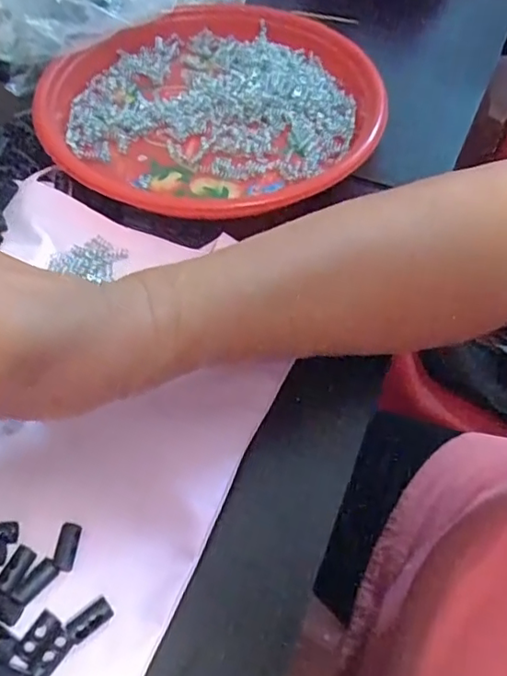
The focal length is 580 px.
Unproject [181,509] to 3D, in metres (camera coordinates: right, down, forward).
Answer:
(-0.033, 0.079, 0.275)

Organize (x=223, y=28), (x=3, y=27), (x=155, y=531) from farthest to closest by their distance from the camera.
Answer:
(x=223, y=28) → (x=3, y=27) → (x=155, y=531)

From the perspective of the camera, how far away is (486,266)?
27.7 cm

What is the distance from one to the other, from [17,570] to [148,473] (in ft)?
0.22

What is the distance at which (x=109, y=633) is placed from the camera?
0.25 metres

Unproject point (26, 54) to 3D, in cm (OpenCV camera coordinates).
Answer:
(-17.1, -21.3, 41.8)

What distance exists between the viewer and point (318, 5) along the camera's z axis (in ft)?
1.91

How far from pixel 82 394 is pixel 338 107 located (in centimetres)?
29.6

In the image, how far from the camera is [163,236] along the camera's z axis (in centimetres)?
36.5

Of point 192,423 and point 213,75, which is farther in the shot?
point 213,75

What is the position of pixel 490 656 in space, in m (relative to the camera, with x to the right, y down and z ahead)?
(0.096, 0.129, 0.253)

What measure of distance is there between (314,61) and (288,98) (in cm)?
5.5

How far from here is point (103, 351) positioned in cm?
22.1

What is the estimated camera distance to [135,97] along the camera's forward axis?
42.1cm

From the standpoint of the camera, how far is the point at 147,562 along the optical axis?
0.872ft

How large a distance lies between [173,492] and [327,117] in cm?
27.6

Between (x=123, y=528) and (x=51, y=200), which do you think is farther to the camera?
(x=51, y=200)

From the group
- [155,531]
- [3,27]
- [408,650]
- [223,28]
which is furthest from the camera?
[223,28]

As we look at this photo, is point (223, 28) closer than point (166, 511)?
No

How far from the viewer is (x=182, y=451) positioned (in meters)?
0.29

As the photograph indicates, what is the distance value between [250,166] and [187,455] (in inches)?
7.77

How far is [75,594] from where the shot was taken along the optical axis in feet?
0.85
